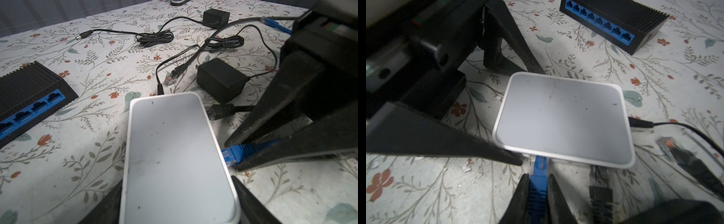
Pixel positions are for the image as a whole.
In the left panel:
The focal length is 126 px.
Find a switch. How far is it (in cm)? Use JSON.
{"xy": [174, 154], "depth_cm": 8.9}
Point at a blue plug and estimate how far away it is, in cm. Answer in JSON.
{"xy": [238, 151], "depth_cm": 10.0}
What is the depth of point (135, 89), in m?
0.168
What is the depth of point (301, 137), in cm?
7.2
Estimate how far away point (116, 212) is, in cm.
7.6
